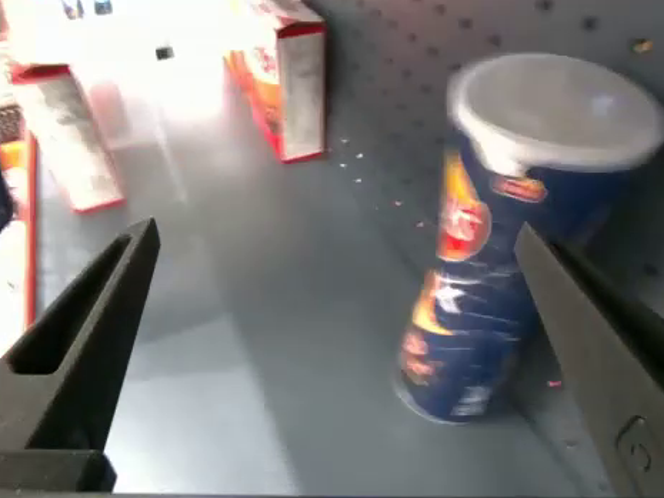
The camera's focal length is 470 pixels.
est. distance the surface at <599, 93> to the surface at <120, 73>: 23.3 inches
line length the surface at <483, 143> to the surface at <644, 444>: 4.4 inches
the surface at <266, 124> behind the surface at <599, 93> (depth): 12.3 inches
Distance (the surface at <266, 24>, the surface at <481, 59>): 8.6 inches
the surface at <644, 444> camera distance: 3.1 inches
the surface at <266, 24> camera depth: 15.7 inches
